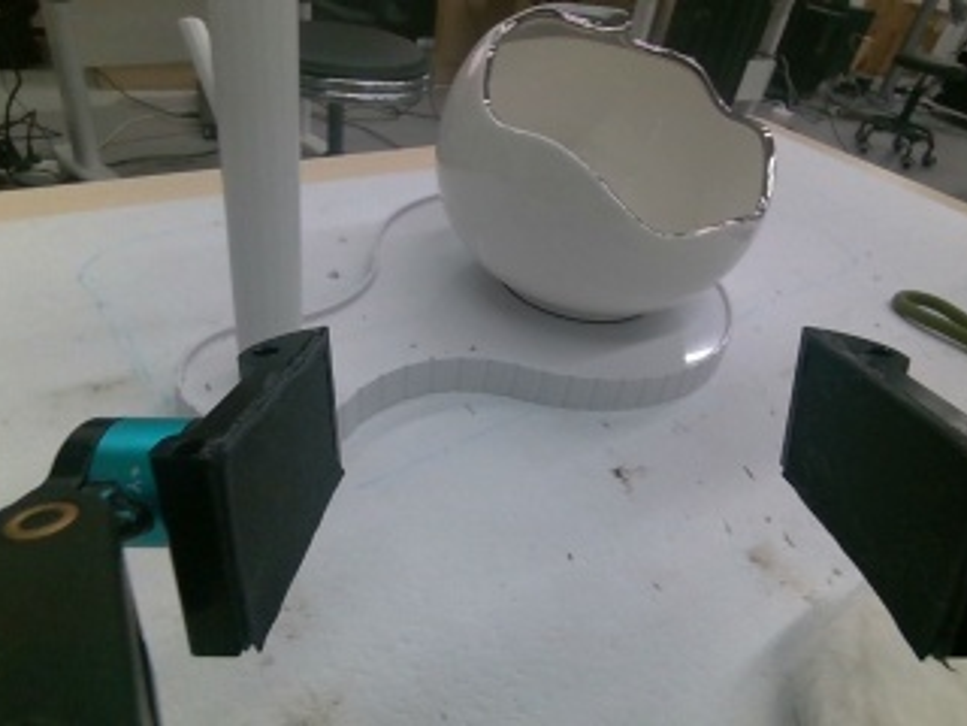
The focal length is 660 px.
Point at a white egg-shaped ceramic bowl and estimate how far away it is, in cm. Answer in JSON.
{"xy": [617, 222], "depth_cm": 22.0}
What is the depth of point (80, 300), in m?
0.252
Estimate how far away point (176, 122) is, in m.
2.037
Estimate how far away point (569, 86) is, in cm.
30.0
